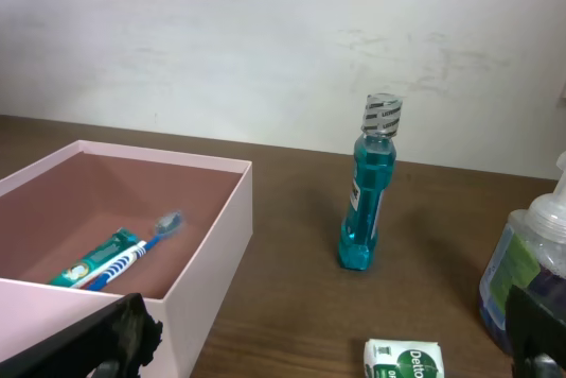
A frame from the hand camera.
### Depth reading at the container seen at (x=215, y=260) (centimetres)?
Roughly 27.3 centimeters

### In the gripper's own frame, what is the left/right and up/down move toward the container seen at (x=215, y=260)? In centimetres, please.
Left by 7.8 centimeters, down by 9.6 centimeters

